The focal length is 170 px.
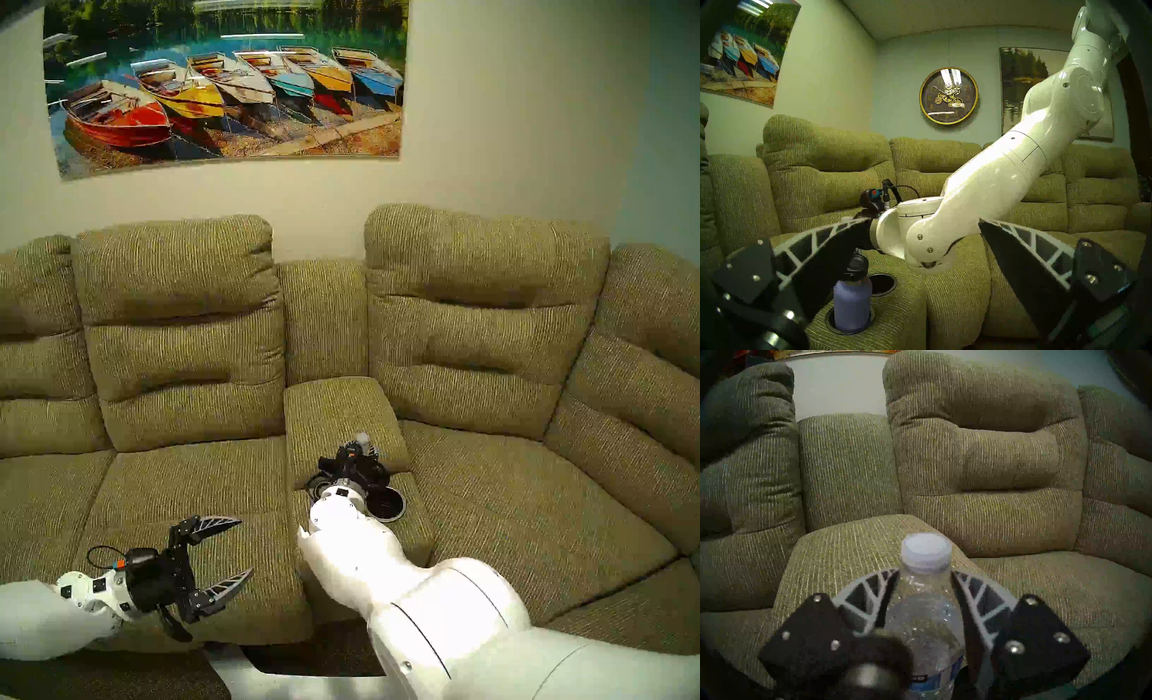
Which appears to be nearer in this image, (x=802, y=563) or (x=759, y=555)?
(x=802, y=563)

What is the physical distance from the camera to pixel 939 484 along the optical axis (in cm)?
49.5

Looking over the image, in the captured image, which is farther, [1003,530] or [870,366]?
[870,366]

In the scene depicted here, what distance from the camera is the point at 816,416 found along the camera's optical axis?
0.492m

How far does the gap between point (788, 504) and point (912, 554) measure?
1.441ft

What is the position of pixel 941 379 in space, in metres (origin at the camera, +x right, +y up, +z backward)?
(0.053, 0.405, -0.439)

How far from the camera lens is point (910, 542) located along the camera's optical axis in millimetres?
96

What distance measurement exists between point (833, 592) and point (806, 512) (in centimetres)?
35.5

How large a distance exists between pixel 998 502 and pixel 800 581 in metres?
0.524

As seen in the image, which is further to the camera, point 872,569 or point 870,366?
point 870,366

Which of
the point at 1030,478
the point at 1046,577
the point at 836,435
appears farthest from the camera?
the point at 1030,478

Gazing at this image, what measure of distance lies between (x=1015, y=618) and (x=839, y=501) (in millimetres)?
523

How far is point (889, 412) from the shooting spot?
1.753 feet

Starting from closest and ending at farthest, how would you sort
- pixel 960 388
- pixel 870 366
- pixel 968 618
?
1. pixel 968 618
2. pixel 960 388
3. pixel 870 366

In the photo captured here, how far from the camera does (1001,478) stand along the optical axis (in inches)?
20.17

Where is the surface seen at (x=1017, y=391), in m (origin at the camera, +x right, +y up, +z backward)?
(0.294, 0.405, -0.460)

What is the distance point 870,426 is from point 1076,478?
695 mm

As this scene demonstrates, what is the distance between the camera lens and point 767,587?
32.8 centimetres

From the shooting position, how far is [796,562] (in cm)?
26.4

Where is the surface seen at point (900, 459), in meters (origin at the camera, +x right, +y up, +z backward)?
(-0.074, 0.199, -0.541)

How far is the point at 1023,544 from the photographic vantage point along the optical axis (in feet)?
1.686

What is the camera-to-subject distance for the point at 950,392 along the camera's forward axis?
452mm

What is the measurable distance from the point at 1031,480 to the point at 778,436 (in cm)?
71.9
